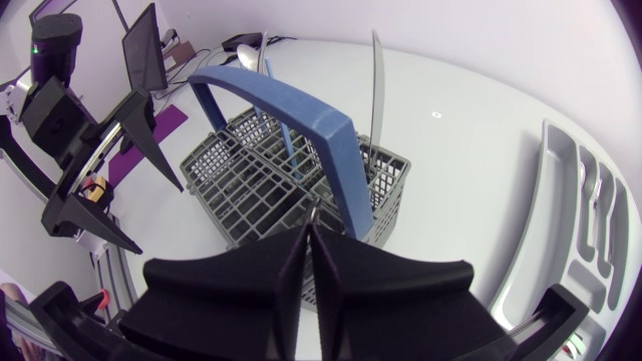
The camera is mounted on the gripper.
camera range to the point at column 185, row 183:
41.6 centimeters.
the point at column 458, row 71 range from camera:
46.6 centimeters.
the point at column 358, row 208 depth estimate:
12.3 centimeters.
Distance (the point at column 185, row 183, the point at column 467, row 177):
50.9 centimeters.
